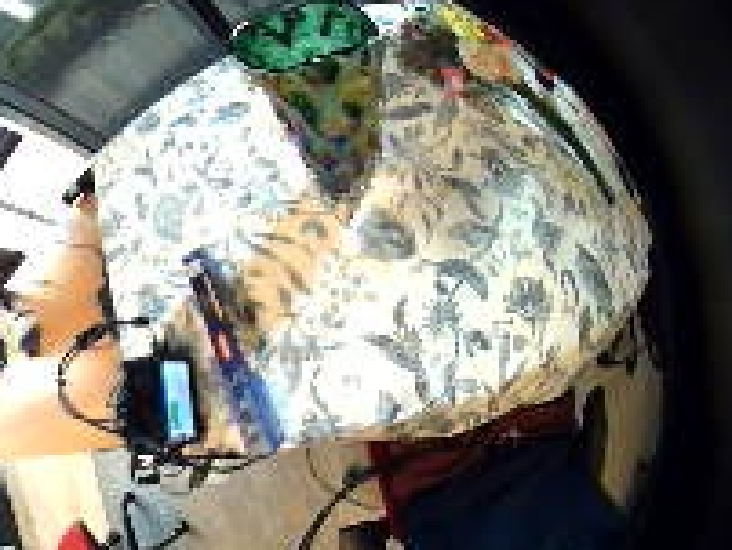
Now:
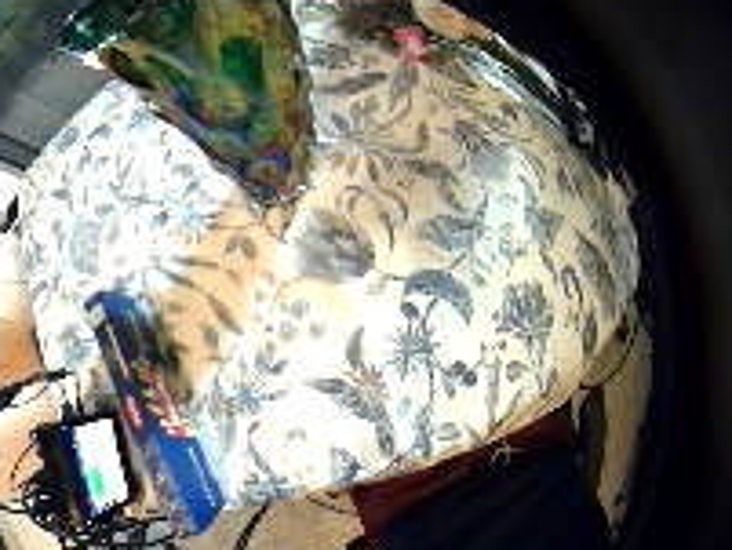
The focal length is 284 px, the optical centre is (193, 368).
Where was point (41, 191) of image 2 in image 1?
[121, 166]
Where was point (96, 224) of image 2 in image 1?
[181, 199]
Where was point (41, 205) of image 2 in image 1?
[122, 179]
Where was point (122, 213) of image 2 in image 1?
[206, 192]
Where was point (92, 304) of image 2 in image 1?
[191, 259]
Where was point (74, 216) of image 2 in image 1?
[158, 191]
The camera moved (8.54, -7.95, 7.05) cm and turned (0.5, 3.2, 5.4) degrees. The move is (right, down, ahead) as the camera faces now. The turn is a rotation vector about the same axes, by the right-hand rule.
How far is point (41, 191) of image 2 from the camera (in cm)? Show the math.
In image 1: (121, 166)
Lens distortion: too large to triangulate
Estimated depth ≈ 55.1 cm
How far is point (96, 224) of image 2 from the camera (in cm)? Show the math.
In image 1: (181, 199)
Lens distortion: too large to triangulate
Estimated depth ≈ 45.9 cm
